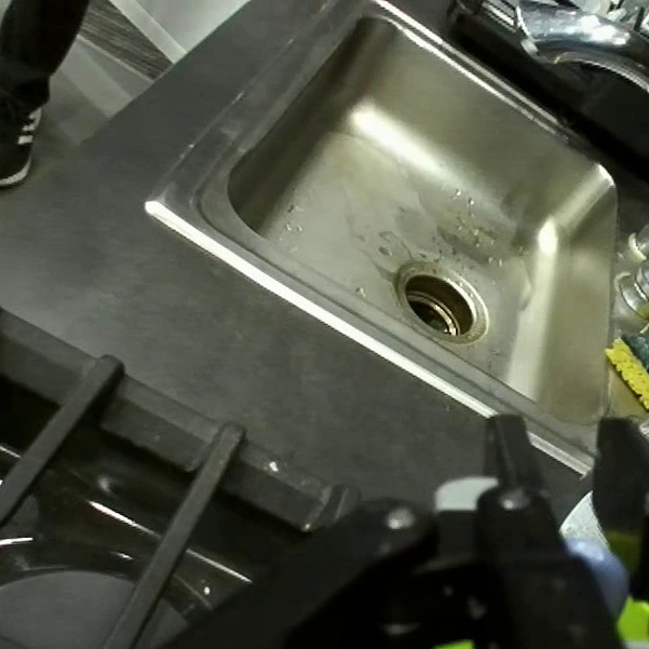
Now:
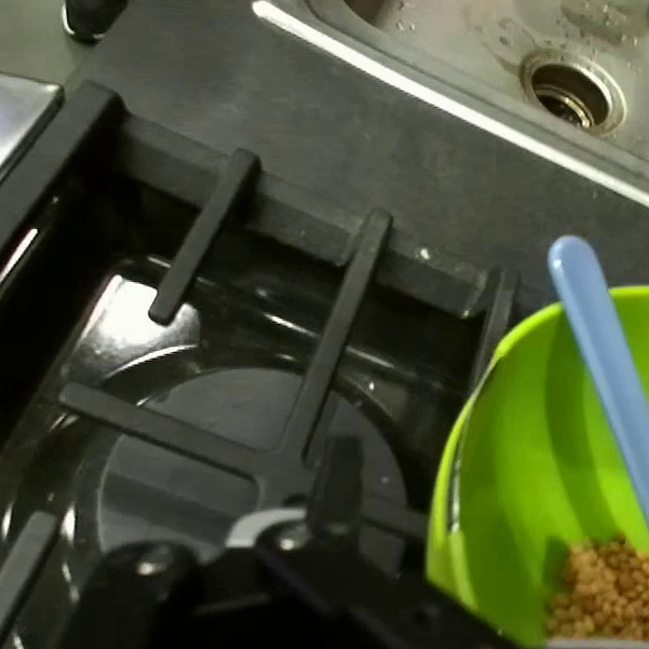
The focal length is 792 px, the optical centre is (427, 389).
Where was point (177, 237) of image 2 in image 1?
[30, 431]
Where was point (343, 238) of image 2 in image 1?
[196, 445]
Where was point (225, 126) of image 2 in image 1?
[99, 315]
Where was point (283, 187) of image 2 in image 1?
[144, 393]
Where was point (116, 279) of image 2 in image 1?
out of view
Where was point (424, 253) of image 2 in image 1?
[273, 466]
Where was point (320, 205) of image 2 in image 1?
[177, 412]
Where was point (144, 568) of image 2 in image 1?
on the gripper
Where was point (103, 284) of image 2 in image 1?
out of view
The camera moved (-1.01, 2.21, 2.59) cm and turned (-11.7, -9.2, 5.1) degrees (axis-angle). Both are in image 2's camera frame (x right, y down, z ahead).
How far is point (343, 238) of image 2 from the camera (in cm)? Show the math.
Match in image 1: (196, 445)
Lens distortion: small
Corrected for the turn = (196, 445) rotated by (11.7, 9.2, -5.1) degrees = (327, 297)
Parallax in y = 297 − 238 = 59 px
Pixels from centre = 297 − 389 = -92 px
Depth = (focal length × move down − pixels from centre × move ahead) / parallax = (792 × 2.21 − (-92) × 2.59) / 59 = (1750.32 − (-238.28)) / 59 = 1988.6 / 59 = 33.7 cm
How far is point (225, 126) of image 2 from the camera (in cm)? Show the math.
Match in image 1: (99, 315)
Lens distortion: small
Corrected for the turn = (99, 315) rotated by (11.7, 9.2, -5.1) degrees = (219, 179)
Parallax in y = 179 − 126 = 53 px
Pixels from centre = 179 − 389 = -210 px
Depth = (focal length × move down − pixels from centre × move ahead) / parallax = (792 × 2.21 − (-210) × 2.59) / 53 = (1750.32 − (-543.9)) / 53 = 2294.22 / 53 = 43.3 cm
